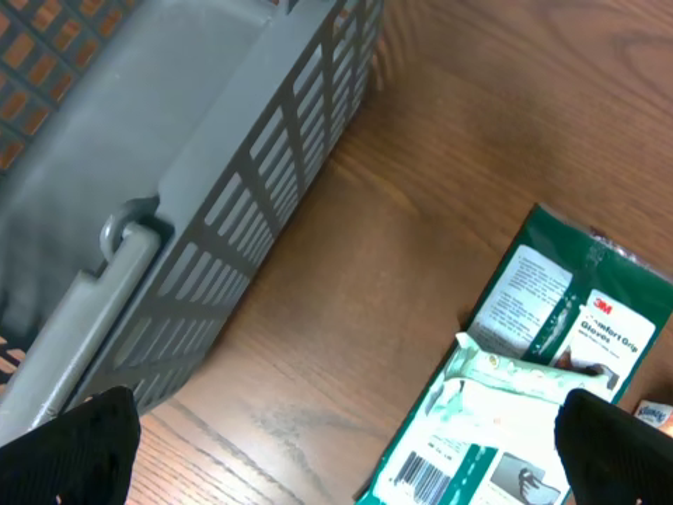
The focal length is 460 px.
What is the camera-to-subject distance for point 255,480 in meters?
0.373

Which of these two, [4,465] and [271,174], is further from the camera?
[271,174]

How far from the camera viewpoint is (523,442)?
13.35 inches

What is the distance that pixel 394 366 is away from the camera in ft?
1.266

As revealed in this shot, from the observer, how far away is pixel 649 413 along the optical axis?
1.152ft

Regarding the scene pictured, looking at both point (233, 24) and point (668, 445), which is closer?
point (668, 445)

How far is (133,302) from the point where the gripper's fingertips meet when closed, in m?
0.085

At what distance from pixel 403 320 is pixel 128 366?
0.811 feet

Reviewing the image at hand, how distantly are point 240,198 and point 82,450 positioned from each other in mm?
148

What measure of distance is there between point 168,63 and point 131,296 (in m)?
0.353

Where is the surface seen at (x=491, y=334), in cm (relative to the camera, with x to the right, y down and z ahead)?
(12.9, 6.8, 37.6)

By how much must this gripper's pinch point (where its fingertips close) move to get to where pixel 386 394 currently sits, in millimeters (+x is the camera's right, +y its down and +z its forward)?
(41, 86, 286)

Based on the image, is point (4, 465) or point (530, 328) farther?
point (530, 328)

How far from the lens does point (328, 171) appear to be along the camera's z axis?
1.387ft

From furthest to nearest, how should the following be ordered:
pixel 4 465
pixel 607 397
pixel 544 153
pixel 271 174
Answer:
pixel 544 153 → pixel 607 397 → pixel 271 174 → pixel 4 465

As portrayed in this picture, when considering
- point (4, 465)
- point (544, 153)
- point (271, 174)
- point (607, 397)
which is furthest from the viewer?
point (544, 153)

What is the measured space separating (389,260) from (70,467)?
341 millimetres

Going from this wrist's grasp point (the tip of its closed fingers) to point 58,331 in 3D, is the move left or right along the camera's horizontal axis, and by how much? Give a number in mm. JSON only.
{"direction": "left", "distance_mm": 82}

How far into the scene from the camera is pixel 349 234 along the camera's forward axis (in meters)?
0.410

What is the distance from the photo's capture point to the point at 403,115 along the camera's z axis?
43.2 centimetres

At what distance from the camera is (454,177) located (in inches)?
16.42

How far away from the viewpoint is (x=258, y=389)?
38.7 centimetres

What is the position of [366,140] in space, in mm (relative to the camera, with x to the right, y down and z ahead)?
(28, -105, 427)

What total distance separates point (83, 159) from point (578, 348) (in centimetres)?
46.0

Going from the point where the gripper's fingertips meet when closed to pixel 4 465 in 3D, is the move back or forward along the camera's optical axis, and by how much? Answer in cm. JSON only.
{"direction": "back", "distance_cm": 3.1}

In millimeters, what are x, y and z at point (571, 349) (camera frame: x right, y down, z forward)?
(193, 80, 369)

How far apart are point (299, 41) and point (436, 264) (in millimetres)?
285
